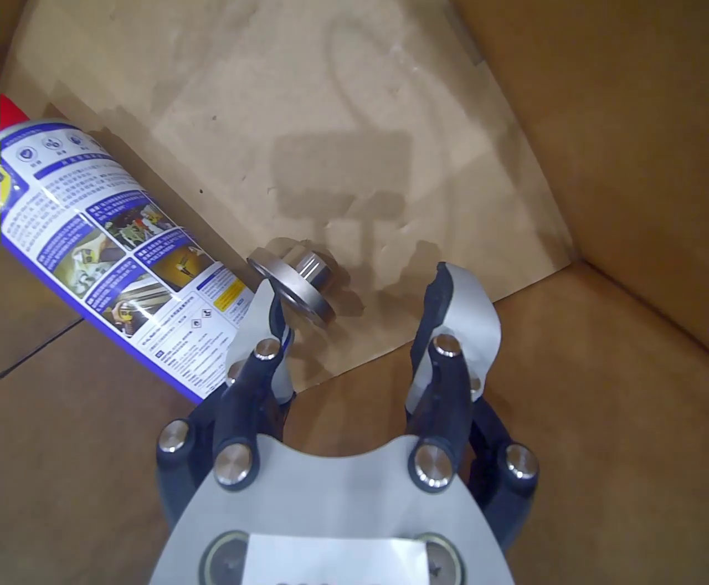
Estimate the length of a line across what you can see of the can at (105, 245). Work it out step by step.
Physical size ≈ 5.8 cm
Opposite edges: (59, 295), (151, 197)
Apparent size = sqrt((151 - 59)^2 + (295 - 197)^2) = 134 px
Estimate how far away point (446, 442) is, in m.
0.06
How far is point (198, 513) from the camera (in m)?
0.05
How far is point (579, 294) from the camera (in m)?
0.12
